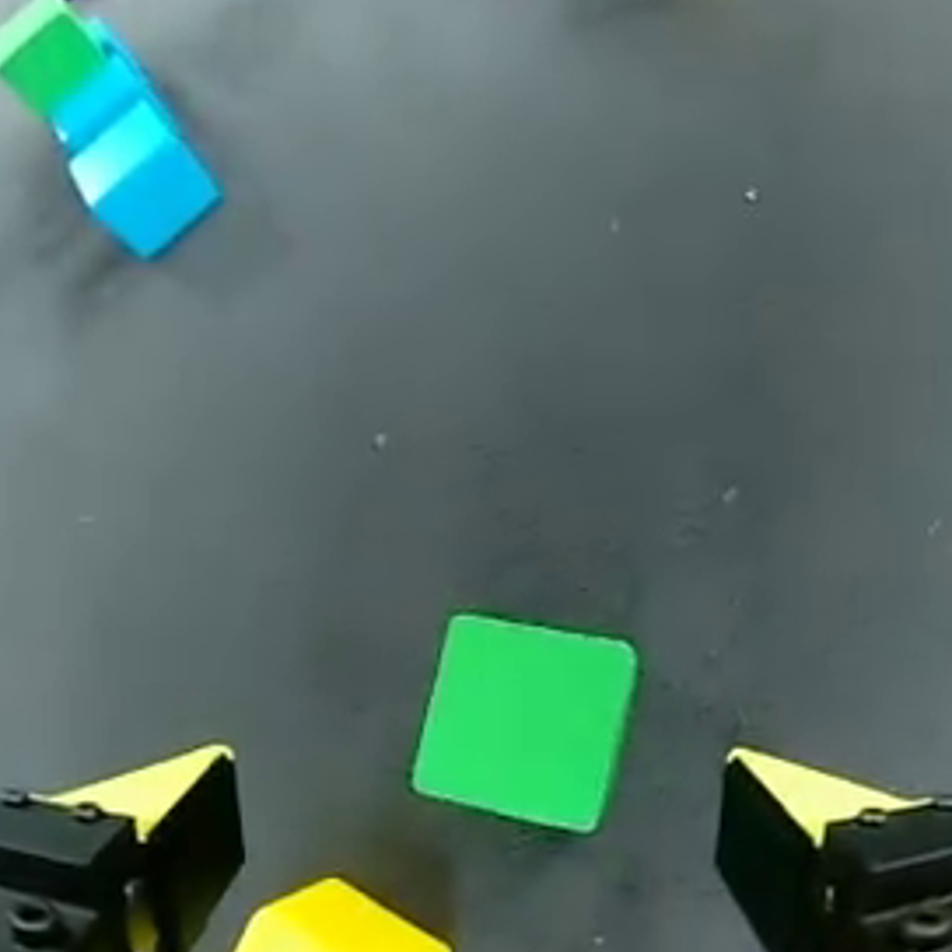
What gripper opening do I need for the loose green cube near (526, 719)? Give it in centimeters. Approximately 3.1 cm.
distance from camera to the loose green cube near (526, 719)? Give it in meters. Somewhere near 0.107 m.
